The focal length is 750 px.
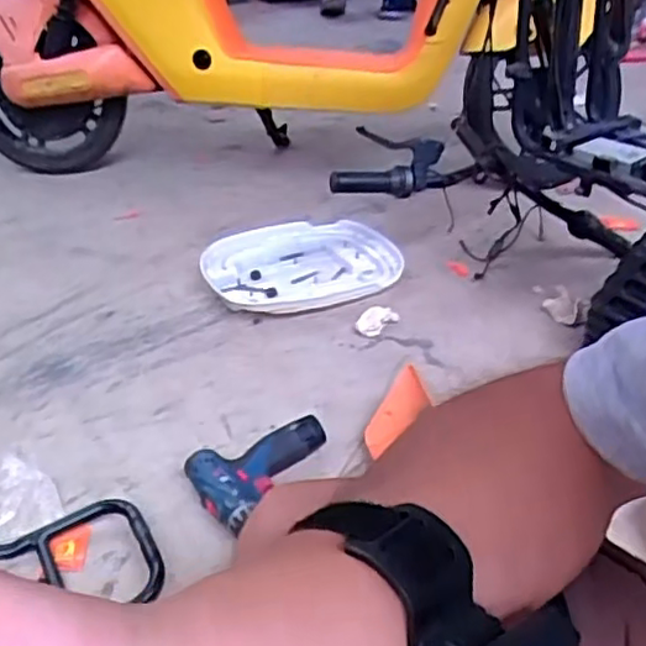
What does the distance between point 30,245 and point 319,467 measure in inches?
35.43

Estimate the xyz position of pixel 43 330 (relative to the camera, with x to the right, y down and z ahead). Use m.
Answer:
(-0.473, 0.013, 1.270)

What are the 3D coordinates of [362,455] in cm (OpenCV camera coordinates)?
(5.4, 18.3, 103.6)

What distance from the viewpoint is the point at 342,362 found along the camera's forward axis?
47.23 inches

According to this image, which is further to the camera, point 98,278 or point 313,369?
point 98,278

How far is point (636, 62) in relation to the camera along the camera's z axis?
223.8 centimetres

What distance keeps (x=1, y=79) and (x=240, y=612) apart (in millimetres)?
1665

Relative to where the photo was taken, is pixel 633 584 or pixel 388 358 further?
pixel 388 358

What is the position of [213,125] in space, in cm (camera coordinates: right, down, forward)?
(-29.3, -52.3, 202.8)

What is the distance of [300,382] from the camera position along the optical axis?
1.160 meters

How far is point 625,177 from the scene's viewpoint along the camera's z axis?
110.0cm

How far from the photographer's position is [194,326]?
1.282 metres

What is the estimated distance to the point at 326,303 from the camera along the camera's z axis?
4.377 feet

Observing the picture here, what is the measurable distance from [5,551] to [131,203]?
1.009m

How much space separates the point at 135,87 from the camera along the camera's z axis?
1.664 meters

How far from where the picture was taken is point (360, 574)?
239 millimetres

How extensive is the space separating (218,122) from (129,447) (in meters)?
1.237

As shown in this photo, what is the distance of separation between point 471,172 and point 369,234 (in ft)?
0.770

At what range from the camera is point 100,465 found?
99.9 cm

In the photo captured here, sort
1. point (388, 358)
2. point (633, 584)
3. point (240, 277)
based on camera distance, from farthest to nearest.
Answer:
point (240, 277), point (388, 358), point (633, 584)

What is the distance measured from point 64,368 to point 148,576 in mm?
457

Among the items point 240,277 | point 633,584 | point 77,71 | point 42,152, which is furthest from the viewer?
point 42,152

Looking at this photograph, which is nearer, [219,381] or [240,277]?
[219,381]
